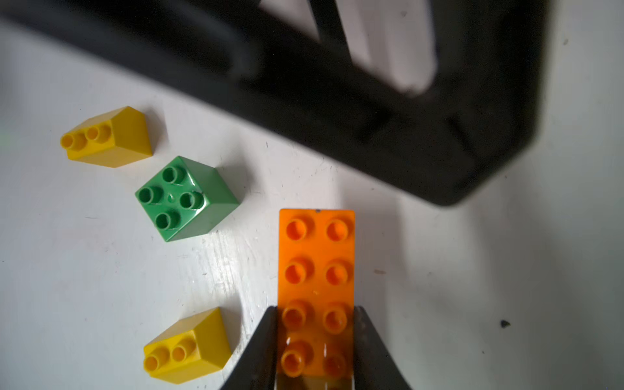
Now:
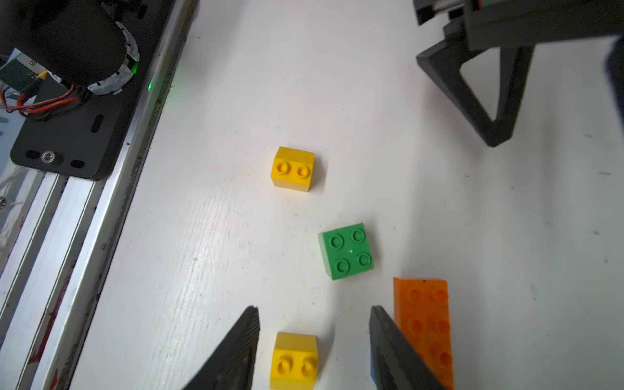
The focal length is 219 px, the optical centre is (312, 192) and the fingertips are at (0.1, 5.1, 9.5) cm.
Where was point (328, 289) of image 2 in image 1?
[215, 251]
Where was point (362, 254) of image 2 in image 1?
[185, 194]
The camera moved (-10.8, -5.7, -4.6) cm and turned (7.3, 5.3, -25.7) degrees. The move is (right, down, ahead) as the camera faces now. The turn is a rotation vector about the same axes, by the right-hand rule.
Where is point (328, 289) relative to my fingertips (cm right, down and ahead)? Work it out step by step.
In image 1: (215, 251)
Lens distortion: small
Without the rotation = (215, 251) rotated by (-7.3, -5.3, 25.7) degrees = (163, 227)
Shift in x = 163 - 328 = -165 px
Pixels from centre = 163 - 312 = -149 px
Depth = (focal length × move right - pixels from centre × move ahead) / shift = (219 × (-10.8) - (-149) × (-4.6)) / (-165) = (-2365.2 - 685.4) / (-165) = -3050.6 / (-165) = 18.5 cm
Right of the camera ≈ 1.3 cm
Down from the camera ≈ 7.6 cm
From the fingertips = (right, down, depth) - fingertips = (1.3, 7.6, 18.5) - (0.1, 5.1, 9.5) = (1.2, 2.5, 9.0) cm
Is that point where the fingertips would close? no
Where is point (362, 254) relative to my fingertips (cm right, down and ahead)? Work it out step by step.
In image 1: (185, 194)
Lens distortion: small
Without the rotation = (185, 194) rotated by (-7.3, -5.3, 25.7) degrees = (164, 159)
Shift in x = 164 - 362 = -198 px
Pixels from centre = 164 - 312 = -148 px
Depth = (focal length × move right - pixels from centre × move ahead) / shift = (219 × (-10.8) - (-148) × (-4.6)) / (-198) = (-2365.2 - 680.8) / (-198) = -3046 / (-198) = 15.4 cm
Right of the camera ≈ 3.5 cm
Down from the camera ≈ 4.0 cm
From the fingertips = (right, down, depth) - fingertips = (3.5, 4.0, 15.4) - (0.1, 5.1, 9.5) = (3.4, -1.1, 5.9) cm
Is that point where the fingertips would close? no
